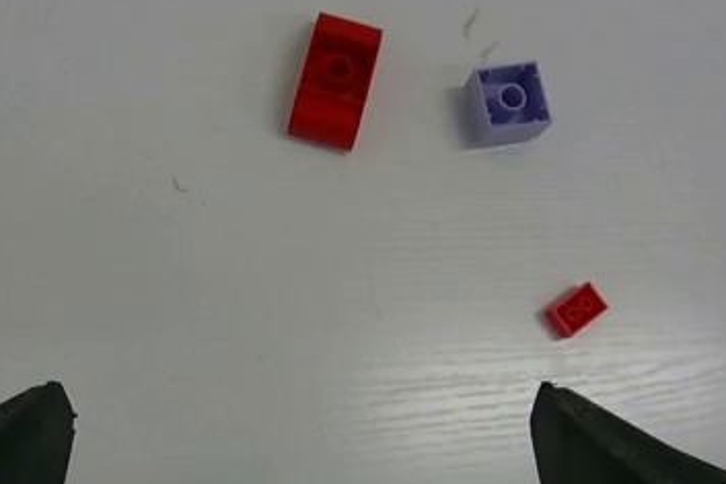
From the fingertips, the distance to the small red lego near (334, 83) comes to 25.1 centimeters.
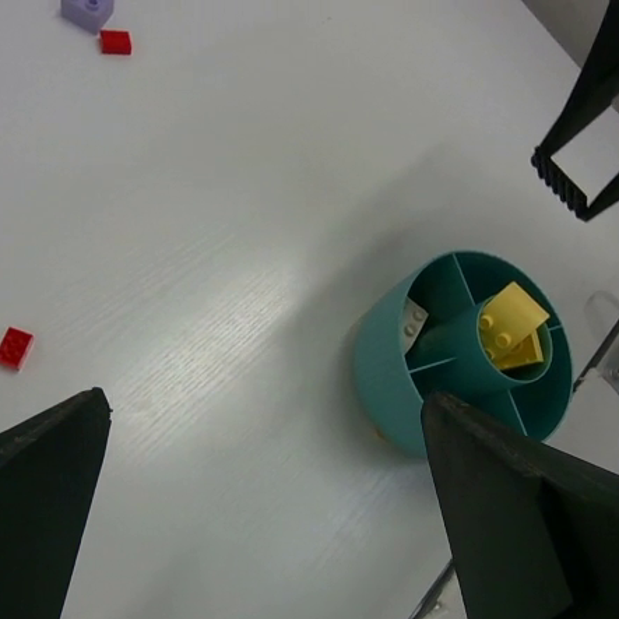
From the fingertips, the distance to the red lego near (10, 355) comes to 26.9 centimeters.
